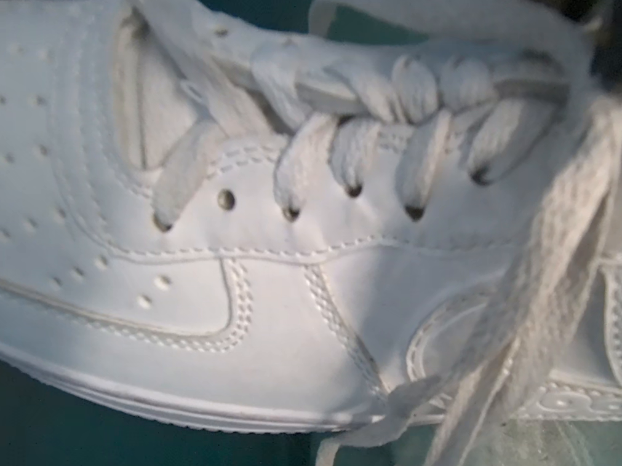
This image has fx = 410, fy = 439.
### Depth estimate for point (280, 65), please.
8.6 cm

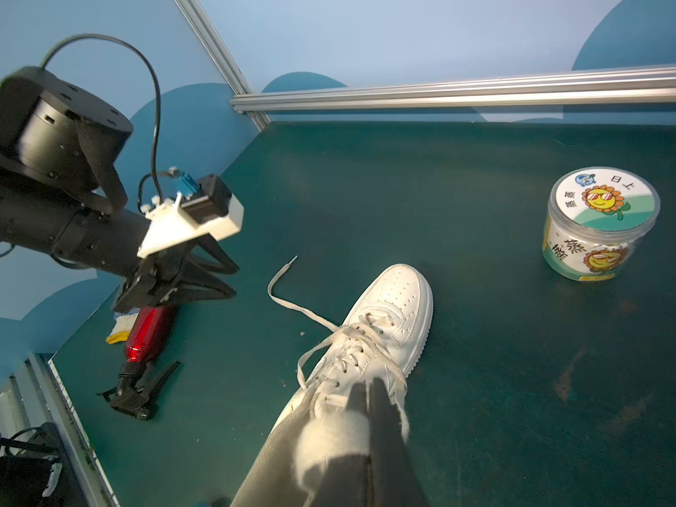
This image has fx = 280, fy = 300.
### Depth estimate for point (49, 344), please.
67.5 cm

